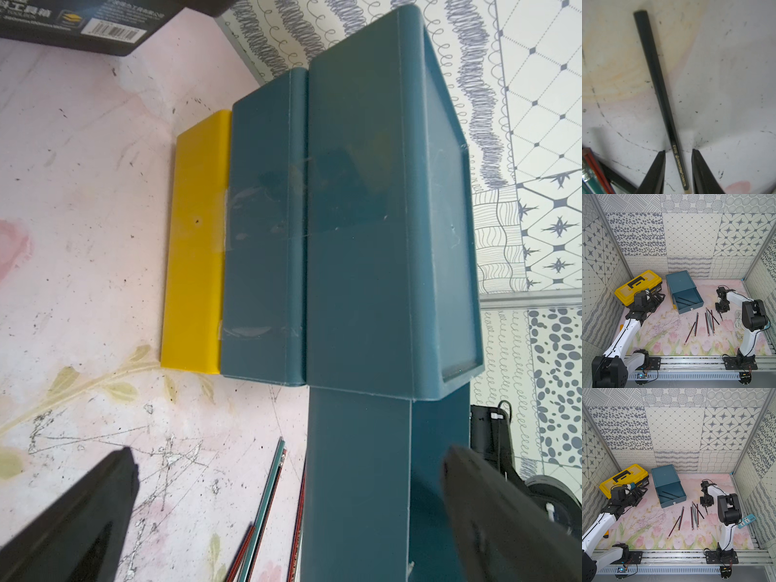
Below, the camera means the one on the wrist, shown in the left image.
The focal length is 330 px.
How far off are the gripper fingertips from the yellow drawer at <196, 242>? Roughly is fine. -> 8 in
